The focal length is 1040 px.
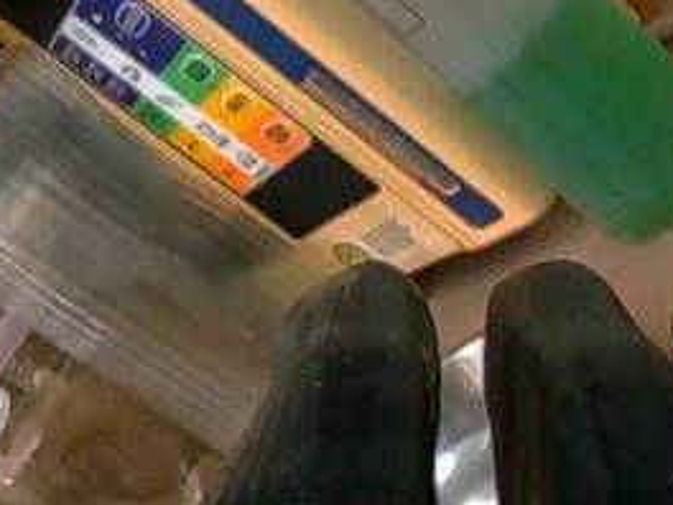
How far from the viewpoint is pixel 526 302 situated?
0.295 feet

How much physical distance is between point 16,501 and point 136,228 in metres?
0.136

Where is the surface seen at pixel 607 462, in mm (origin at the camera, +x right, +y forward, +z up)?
(19, 71, -15)

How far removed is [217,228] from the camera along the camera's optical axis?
0.412 meters

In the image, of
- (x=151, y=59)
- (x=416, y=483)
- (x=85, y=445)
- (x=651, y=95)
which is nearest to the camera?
(x=416, y=483)

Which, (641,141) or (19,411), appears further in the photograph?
(19,411)

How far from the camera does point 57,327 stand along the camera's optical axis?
0.422 metres

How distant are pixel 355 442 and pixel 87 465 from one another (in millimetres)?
388

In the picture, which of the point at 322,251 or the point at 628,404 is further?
the point at 322,251

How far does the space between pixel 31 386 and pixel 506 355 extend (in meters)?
0.375

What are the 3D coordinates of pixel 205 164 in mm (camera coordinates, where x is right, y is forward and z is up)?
(-54, 424, 36)

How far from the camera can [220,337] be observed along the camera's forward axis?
0.415 metres

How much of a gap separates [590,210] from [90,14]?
0.635 feet

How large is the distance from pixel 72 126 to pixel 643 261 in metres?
0.217

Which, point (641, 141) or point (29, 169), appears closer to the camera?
point (641, 141)

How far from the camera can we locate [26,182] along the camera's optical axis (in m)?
0.386

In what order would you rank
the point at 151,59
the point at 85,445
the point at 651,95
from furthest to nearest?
the point at 85,445
the point at 151,59
the point at 651,95

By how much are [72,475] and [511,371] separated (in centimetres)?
37.8

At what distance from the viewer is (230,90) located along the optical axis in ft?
1.236

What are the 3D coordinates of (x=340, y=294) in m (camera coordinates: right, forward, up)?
(0.000, 0.087, -0.004)

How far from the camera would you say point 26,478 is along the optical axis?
1.413 ft

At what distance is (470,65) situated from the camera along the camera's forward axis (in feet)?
1.003

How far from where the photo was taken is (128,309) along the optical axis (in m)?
0.411
